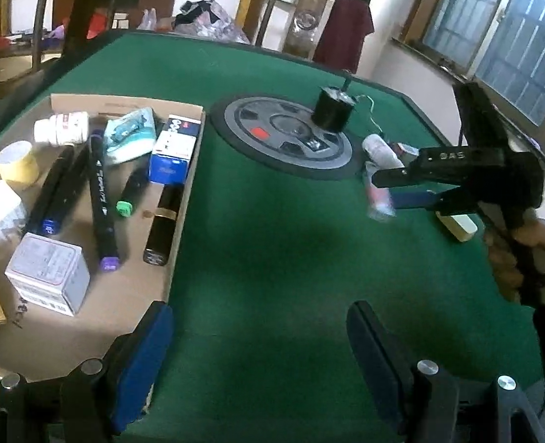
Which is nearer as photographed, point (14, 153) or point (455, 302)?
point (14, 153)

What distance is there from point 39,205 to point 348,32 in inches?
50.91

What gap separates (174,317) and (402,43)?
2.106 meters

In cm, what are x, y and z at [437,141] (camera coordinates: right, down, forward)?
(38.3, -18.5, 60.3)

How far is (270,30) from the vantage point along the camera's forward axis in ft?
6.016

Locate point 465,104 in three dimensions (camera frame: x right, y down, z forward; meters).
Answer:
(0.183, -0.110, 0.225)

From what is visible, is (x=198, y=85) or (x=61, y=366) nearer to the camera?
(x=61, y=366)

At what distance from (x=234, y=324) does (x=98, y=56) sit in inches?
21.51

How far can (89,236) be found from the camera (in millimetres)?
192

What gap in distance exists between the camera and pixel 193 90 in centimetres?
41.0

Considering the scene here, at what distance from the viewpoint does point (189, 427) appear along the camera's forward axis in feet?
0.447

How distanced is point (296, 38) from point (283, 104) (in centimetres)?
95.6

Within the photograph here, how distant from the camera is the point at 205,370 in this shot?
0.537ft

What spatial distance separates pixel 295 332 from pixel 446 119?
5.087 feet

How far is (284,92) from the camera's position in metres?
0.496

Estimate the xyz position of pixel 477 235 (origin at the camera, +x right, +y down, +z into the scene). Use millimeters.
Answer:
(307, 18, 375)

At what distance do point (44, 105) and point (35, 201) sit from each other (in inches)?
5.50

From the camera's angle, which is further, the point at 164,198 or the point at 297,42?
the point at 297,42

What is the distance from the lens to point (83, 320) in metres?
0.152

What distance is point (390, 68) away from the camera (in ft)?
5.684

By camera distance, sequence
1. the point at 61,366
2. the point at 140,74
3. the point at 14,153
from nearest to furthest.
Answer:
the point at 61,366
the point at 14,153
the point at 140,74

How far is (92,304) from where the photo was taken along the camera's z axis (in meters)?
0.161

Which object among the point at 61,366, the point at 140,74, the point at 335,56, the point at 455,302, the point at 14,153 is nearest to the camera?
the point at 61,366
